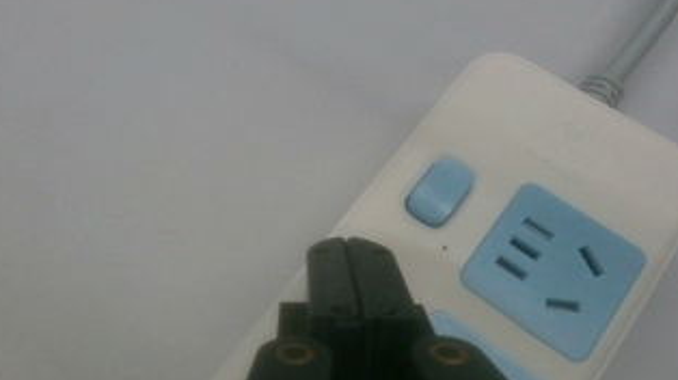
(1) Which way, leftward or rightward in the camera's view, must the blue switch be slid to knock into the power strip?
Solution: Rightward
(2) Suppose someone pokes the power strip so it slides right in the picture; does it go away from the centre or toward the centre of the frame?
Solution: Away from the centre
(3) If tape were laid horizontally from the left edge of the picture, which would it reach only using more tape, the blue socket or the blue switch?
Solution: The blue socket
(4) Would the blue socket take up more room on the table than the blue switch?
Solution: Yes
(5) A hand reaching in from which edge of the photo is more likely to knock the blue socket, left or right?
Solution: Right
